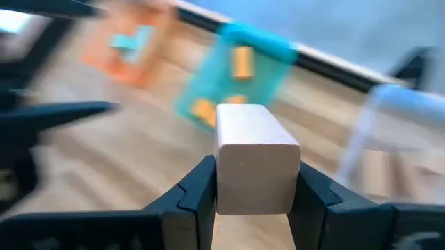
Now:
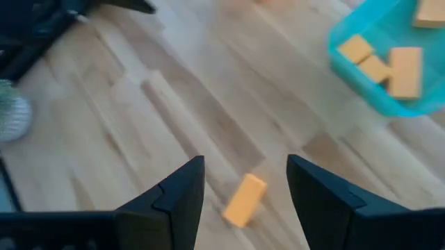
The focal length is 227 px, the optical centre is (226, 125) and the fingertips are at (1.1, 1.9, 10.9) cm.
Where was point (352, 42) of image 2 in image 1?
[198, 103]
